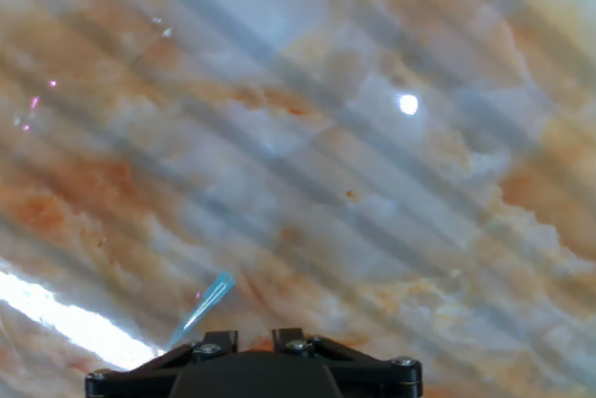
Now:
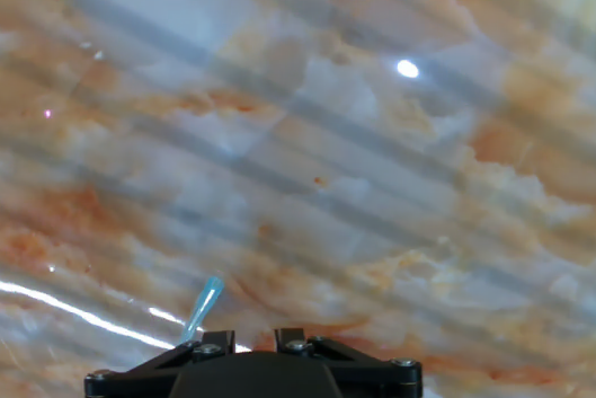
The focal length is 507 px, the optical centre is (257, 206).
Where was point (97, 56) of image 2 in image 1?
[165, 34]
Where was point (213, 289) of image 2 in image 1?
[222, 285]
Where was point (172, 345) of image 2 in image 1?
[168, 338]
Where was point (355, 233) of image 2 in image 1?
[373, 252]
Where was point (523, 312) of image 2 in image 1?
[515, 357]
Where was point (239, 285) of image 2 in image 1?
[249, 286]
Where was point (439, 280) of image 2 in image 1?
[444, 312]
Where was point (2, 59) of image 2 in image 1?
[70, 17]
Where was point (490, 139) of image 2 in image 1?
[520, 183]
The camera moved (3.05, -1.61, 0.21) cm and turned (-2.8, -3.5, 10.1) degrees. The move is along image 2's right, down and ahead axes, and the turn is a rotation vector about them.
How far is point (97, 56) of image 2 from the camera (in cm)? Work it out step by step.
Same point in image 1: (165, 34)
Lens distortion: small
Corrected for the turn = (165, 34) rotated by (2.8, 3.5, -10.1) degrees = (164, 24)
Disparity in x = 164 - 97 = 67 px
Pixels from centre = 164 - 257 = -93 px
Depth = (focal length × move right - pixels from centre × move ahead) / disparity = (507 × 3.05 - (-93) × 0.21) / 67 = (1546.35 - (-19.53)) / 67 = 1565.88 / 67 = 23.4 cm
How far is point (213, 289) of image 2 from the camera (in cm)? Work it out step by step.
Same point in image 1: (222, 285)
Lens distortion: small
Corrected for the turn = (222, 285) rotated by (2.8, 3.5, -10.1) degrees = (265, 262)
Disparity in x = 265 - 213 = 52 px
Pixels from centre = 265 - 257 = 8 px
Depth = (focal length × move right - pixels from centre × move ahead) / disparity = (507 × 3.05 - 8 × 0.21) / 52 = (1546.35 - 1.68) / 52 = 1544.67 / 52 = 29.7 cm
